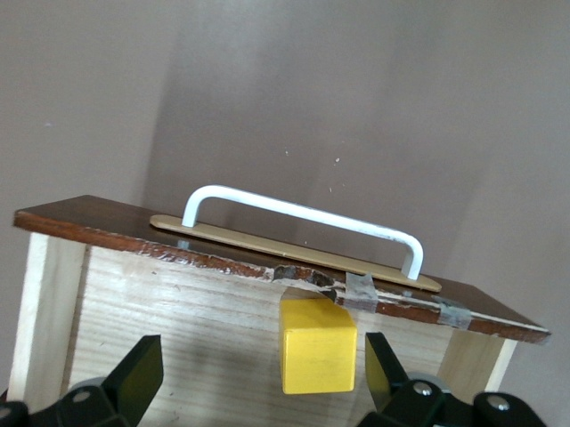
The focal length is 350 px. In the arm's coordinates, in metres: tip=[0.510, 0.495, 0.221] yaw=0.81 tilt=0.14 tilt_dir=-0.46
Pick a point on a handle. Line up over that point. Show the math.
Handle: pixel (414, 253)
Going straight down, the gripper lands at: (266, 220)
Offset right in the picture ≈ 0.102 m
Offset up in the picture ≈ 0.013 m, ignoring height (the point only appears below the landing spot because of the viewpoint)
Picture right, in the arm's axes = (cos(yaw), sin(yaw)) = (cos(0.81), sin(0.81)) = (0.689, 0.724)
Picture up, in the arm's axes = (-sin(yaw), cos(yaw)) = (-0.724, 0.689)
Move = offset right · picture right + offset up · picture up = 0.102 · (0.689, 0.724) + 0.013 · (-0.724, 0.689) = (0.061, 0.083) m
Target = tip + move = (0.510, 0.495) + (0.061, 0.083) = (0.571, 0.578) m
Distance to move = √(0.061² + 0.083²) = 0.103 m
Lined up already (within 0.02 m)? 0.103 ≥ 0.02, so no
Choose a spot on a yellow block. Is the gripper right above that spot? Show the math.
Yellow block: pixel (317, 329)
Going straight down, the gripper lands at: (266, 220)
Offset right in the picture ≈ 0.032 m
Offset up in the picture ≈ -0.026 m
Picture right, in the arm's axes = (cos(yaw), sin(yaw)) = (cos(0.81), sin(0.81)) = (0.689, 0.724)
Picture up, in the arm's axes = (-sin(yaw), cos(yaw)) = (-0.724, 0.689)
Move = offset right · picture right + offset up · picture up = 0.032 · (0.689, 0.724) + (-0.026) · (-0.724, 0.689) = (0.041, 0.005) m
Target = tip + move = (0.510, 0.495) + (0.041, 0.005) = (0.551, 0.500) m
Distance to move = √(0.041² + 0.005²) = 0.041 m
Lined up (within 0.02 m)? 0.041 ≥ 0.02, so no
